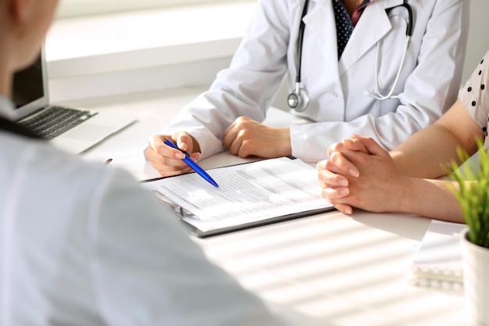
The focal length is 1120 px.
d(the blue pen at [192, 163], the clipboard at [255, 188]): 13 cm.
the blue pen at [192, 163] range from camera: 208 cm.
